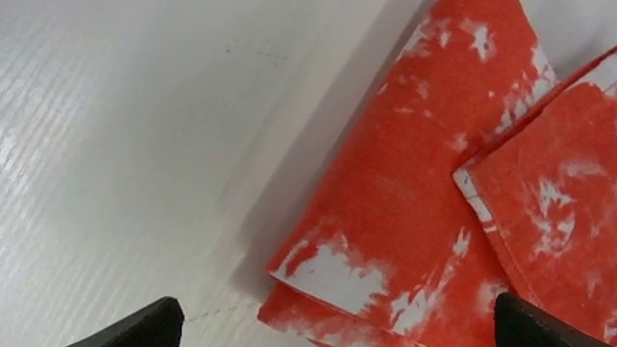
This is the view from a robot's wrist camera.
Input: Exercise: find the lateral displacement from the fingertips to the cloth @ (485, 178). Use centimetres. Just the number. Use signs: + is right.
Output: 6.9
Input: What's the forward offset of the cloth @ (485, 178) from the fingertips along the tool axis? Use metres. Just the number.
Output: 0.096
